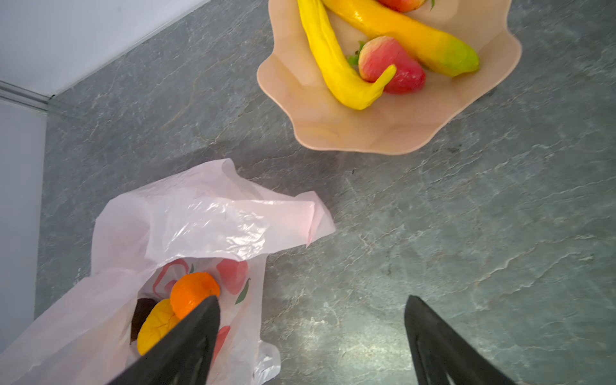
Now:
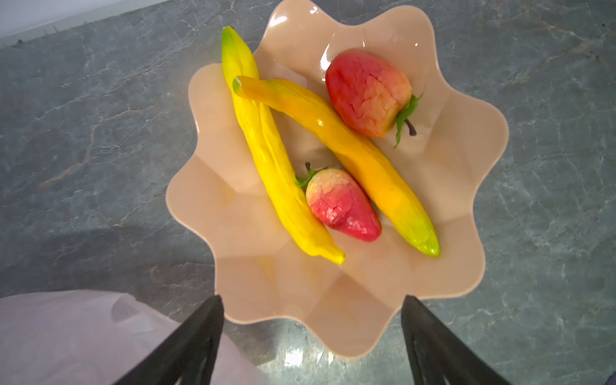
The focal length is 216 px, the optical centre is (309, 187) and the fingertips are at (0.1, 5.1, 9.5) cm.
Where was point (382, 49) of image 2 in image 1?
out of view
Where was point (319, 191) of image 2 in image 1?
[369, 51]
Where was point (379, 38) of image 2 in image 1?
out of view
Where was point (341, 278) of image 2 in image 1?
[394, 127]
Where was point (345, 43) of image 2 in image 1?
out of view
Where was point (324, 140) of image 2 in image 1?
[369, 27]
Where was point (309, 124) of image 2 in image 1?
[356, 16]
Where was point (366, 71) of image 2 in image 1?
out of view
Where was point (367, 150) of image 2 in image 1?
[405, 19]
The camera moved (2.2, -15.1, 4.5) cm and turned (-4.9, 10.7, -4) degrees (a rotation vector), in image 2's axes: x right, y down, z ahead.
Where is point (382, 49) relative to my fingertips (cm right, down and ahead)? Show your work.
Same point in image 1: out of view, so can't triangulate
Estimated depth: about 18.2 cm
Right of the camera: about 6.1 cm
Down from the camera: about -10.8 cm
Offset = (right, down, depth) - fingertips = (6.1, -10.8, 18.2) - (0.1, 5.1, 9.5) = (6.0, -15.9, 8.7) cm
Is that point where the fingertips would close? no
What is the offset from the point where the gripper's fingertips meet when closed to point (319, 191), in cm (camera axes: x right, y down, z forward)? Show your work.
Same point in image 1: (369, 51)
Lens distortion: small, but non-square pixels can throw off triangulation
Estimated depth: about 18.1 cm
Right of the camera = (x - centre x) * depth / focal length = (319 - 309) * 18.1 / 216 = 0.8 cm
Down from the camera = (y - centre y) * depth / focal length = (191 - 187) * 18.1 / 216 = 0.3 cm
Offset = (right, down, depth) - fingertips = (0.8, 0.3, 18.1) - (0.1, 5.1, 9.5) = (0.7, -4.8, 8.6) cm
Is that point where the fingertips would close? no
